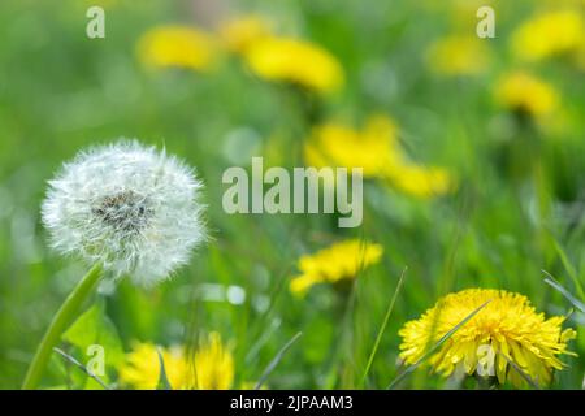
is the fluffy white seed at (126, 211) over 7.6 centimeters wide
nope

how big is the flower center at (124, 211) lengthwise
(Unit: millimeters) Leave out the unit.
15

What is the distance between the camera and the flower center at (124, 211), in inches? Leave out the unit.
14.3

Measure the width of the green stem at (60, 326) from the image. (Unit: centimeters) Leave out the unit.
0.4

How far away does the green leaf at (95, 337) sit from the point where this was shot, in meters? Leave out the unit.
0.414

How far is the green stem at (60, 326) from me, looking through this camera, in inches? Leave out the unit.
14.7

